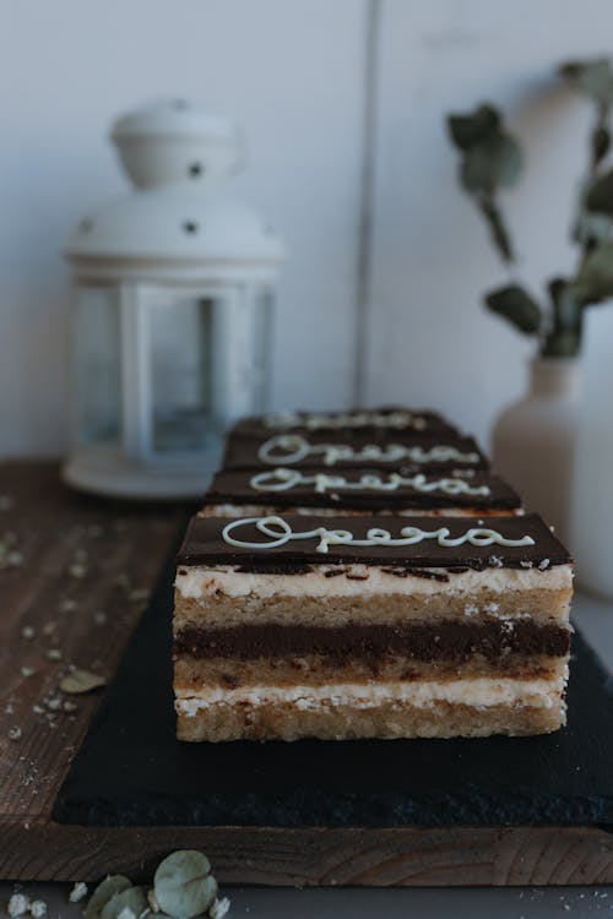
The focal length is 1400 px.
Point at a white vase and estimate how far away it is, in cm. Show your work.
Pixel: (542, 440)
Edge pixels: (537, 512), (547, 358)
Span in the image = sqrt((547 - 537)**2 + (512 - 358)**2) = 154 px
Actual span ~ 8.6 cm
Distance from the camera = focal length * actual span / span in the image = 1400 * 8.6 / 154 = 78.2 cm
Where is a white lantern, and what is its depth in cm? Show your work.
Pixel: (167, 310)
Edge pixels: (145, 494), (193, 108)
Span in the image = sqrt((193 - 145)**2 + (494 - 108)**2) = 389 px
Actual span ~ 22.0 cm
Distance from the camera = focal length * actual span / span in the image = 1400 * 22.0 / 389 = 79.2 cm
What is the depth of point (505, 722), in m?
0.534
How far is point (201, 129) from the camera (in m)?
0.760
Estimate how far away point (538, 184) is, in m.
0.895
